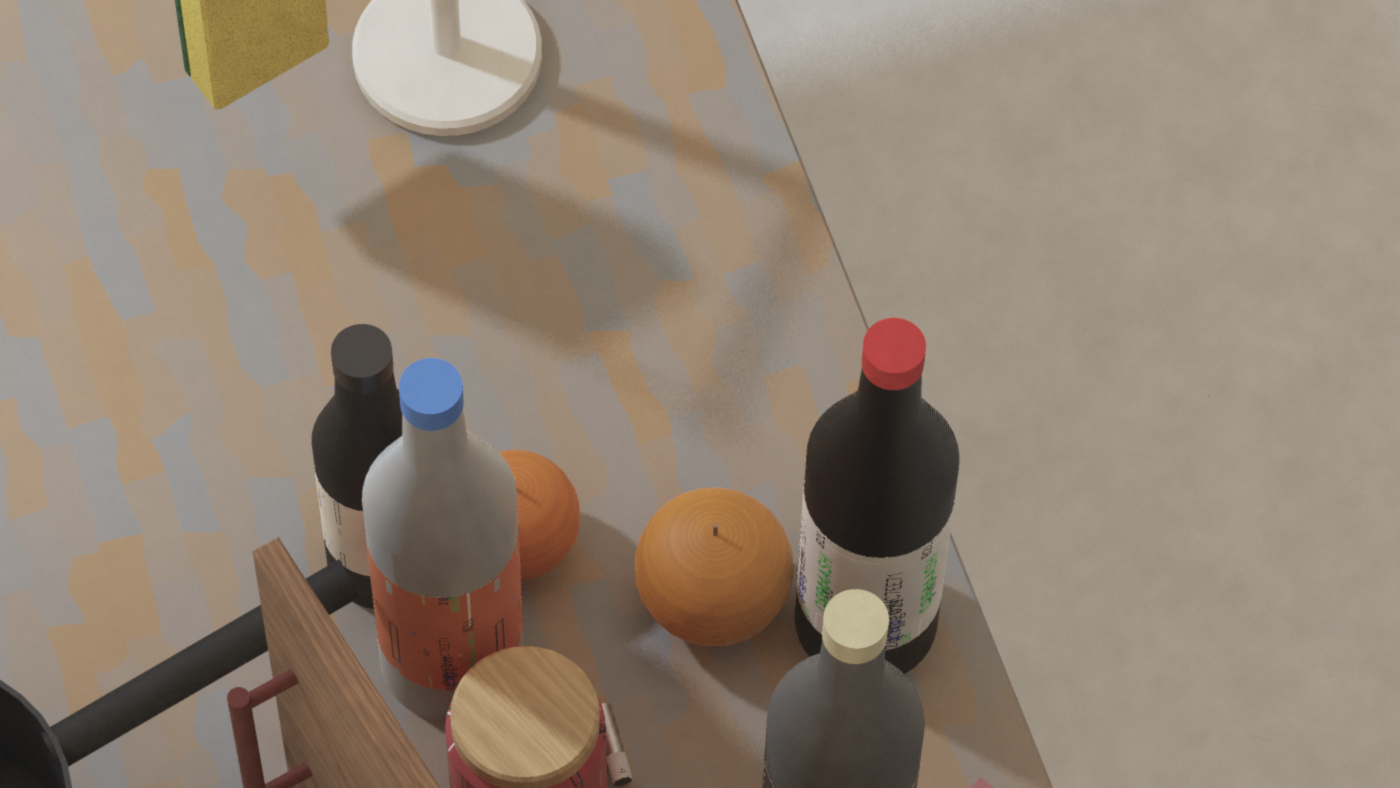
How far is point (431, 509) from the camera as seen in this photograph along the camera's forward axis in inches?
89.03

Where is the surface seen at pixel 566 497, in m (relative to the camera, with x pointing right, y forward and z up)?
(-0.070, 2.452, -0.054)

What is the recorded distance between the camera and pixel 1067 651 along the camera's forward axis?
335.4cm

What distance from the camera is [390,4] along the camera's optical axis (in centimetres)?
264.0

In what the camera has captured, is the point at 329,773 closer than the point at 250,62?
Yes

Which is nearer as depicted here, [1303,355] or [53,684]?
[53,684]

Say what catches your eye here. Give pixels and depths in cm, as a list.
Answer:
- jar (526,724): 233.9 cm

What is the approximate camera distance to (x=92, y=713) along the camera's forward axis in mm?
2340

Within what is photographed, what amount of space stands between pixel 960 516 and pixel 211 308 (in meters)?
0.967

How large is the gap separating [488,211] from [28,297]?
257 millimetres

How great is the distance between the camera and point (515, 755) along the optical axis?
2.331m

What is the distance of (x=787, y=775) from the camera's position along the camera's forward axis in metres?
2.241

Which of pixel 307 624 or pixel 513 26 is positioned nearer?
pixel 307 624

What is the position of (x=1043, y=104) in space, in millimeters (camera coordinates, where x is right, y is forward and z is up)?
(262, 3571, 221)

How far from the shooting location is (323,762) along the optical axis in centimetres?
229.0

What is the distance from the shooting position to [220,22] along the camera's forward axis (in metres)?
2.449

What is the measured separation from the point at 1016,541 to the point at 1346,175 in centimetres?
40.5

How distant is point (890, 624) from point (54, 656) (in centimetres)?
44.2
